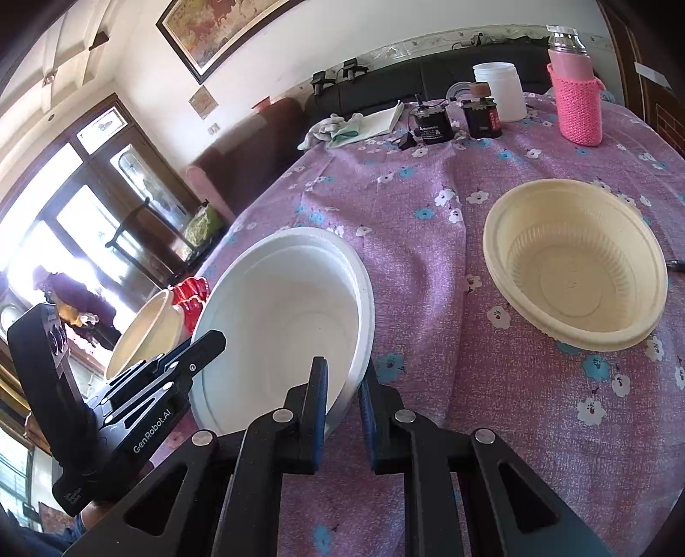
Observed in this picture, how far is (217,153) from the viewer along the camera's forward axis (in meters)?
1.182

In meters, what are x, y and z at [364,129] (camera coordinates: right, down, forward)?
(0.065, -0.413, 0.556)

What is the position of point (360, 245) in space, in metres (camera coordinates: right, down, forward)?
(0.024, -0.054, 0.277)

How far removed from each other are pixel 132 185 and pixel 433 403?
3539 millimetres

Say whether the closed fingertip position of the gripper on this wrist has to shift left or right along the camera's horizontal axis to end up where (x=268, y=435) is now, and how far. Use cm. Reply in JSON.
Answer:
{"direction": "left", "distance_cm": 2.2}

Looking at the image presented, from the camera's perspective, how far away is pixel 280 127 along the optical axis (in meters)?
1.488

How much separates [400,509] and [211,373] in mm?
158

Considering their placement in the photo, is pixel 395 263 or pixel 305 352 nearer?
pixel 305 352

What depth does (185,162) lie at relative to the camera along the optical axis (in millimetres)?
2566

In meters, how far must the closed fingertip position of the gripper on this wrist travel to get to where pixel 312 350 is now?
0.058

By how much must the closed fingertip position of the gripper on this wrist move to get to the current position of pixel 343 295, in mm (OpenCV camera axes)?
(2, -37, 41)

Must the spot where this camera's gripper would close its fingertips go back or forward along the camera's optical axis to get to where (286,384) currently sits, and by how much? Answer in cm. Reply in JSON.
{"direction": "forward", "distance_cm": 5.3}

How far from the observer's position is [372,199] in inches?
12.92

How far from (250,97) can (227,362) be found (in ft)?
7.765

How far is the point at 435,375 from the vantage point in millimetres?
155

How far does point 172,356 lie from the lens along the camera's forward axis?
0.166 metres

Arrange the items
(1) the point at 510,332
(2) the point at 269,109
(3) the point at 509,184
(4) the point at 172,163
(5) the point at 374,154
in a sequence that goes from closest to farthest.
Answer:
(1) the point at 510,332, (3) the point at 509,184, (5) the point at 374,154, (2) the point at 269,109, (4) the point at 172,163

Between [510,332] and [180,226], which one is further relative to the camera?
[180,226]

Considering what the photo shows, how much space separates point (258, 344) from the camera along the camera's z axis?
197 millimetres

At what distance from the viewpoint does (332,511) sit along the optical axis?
12.5 centimetres

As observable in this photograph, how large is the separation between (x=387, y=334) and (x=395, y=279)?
0.055 metres

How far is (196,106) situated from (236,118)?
1.787 feet

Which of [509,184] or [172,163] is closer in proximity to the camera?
[509,184]

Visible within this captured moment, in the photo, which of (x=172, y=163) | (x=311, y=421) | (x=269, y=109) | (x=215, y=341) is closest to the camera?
(x=311, y=421)

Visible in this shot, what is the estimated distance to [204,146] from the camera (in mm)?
2284

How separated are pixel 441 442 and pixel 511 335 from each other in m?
0.125

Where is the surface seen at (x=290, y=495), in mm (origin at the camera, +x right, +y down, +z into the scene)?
(-33, 141, 144)
